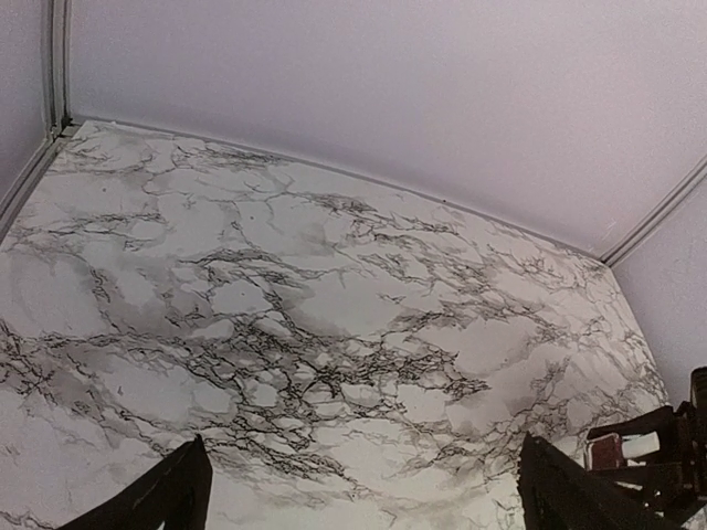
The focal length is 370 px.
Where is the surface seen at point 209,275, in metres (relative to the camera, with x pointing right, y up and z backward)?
(-0.148, -0.003, -0.345)

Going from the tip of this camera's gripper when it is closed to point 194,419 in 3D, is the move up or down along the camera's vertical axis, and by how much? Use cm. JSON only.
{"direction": "down", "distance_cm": 6.2}

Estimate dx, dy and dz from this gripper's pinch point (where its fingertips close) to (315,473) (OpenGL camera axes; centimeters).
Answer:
(-3.8, -11.0, -17.9)

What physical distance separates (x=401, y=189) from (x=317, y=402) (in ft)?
1.27

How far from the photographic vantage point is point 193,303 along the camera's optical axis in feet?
1.05

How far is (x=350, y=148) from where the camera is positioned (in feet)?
1.78

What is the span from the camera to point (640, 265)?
75.9 cm

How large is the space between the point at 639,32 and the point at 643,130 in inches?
8.26

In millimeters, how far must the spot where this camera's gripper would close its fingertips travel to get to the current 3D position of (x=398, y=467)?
244

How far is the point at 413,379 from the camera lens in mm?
369

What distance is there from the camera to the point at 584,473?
66 mm

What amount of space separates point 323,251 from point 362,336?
0.11 m

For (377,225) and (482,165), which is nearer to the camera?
(377,225)

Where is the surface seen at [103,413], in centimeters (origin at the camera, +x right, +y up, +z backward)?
(-19.8, -10.9, -22.7)

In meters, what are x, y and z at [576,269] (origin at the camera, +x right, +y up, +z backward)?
(0.447, 0.006, -0.687)

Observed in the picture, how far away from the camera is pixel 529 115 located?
0.52 metres

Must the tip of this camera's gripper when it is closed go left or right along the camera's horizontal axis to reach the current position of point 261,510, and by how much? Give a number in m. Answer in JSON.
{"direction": "left", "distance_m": 0.076}

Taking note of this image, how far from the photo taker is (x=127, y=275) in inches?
11.99

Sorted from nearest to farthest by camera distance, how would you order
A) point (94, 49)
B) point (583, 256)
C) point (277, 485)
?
point (277, 485), point (94, 49), point (583, 256)

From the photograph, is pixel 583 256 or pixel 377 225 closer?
pixel 377 225

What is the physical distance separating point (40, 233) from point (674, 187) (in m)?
1.15

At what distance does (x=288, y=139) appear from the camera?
1.698ft

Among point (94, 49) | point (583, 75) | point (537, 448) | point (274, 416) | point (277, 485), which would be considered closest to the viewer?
point (537, 448)

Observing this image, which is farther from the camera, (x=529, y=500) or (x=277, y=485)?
(x=277, y=485)

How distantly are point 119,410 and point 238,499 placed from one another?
0.375 feet

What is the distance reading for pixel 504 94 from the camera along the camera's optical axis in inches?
19.27

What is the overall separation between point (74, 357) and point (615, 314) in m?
0.89
